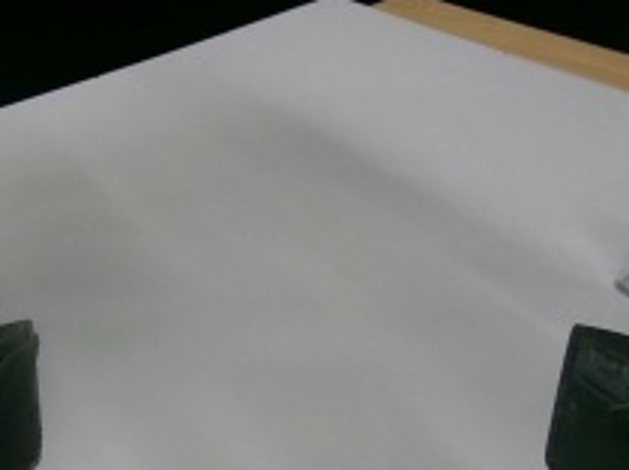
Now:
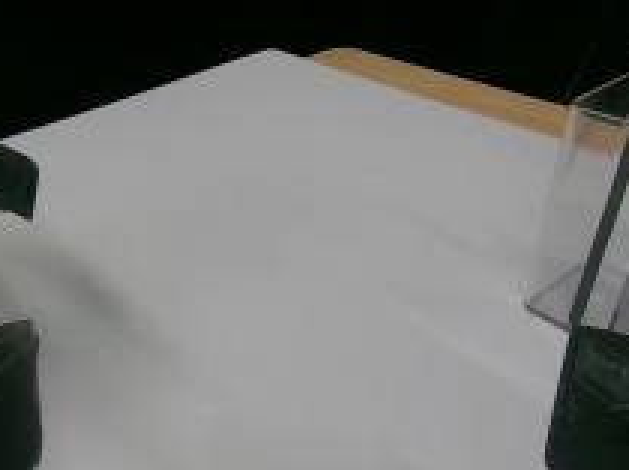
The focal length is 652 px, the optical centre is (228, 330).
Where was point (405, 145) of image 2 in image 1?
[484, 104]
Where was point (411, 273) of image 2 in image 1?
[490, 244]
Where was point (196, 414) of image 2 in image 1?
[261, 383]
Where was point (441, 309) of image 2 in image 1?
[522, 284]
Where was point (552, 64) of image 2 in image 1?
out of view
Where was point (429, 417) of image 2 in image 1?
[508, 399]
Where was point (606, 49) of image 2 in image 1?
out of view
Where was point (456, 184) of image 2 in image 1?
[539, 148]
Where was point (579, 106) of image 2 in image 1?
out of view
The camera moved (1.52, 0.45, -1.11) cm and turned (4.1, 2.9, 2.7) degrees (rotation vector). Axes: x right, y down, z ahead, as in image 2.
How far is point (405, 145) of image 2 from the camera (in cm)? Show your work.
In image 1: (484, 104)
Lens distortion: small
Without the rotation = (484, 104) rotated by (-4.1, -2.9, -2.7) degrees = (432, 148)
Disparity in x = 432 - 405 = 27 px
Pixels from centre = 432 - 228 = 204 px
Depth = (focal length · move right - pixels from centre · move ahead) / disparity = (652 · 1.52 - 204 · (-1.11)) / 27 = (991.04 - (-226.44)) / 27 = 1217.48 / 27 = 45.1 cm
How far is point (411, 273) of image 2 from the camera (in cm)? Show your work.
In image 1: (490, 244)
Lens distortion: small
Without the rotation = (490, 244) rotated by (-4.1, -2.9, -2.7) degrees = (448, 281)
Disparity in x = 448 - 411 = 37 px
Pixels from centre = 448 - 228 = 220 px
Depth = (focal length · move right - pixels from centre · move ahead) / disparity = (652 · 1.52 - 220 · (-1.11)) / 37 = (991.04 - (-244.2)) / 37 = 1235.24 / 37 = 33.4 cm
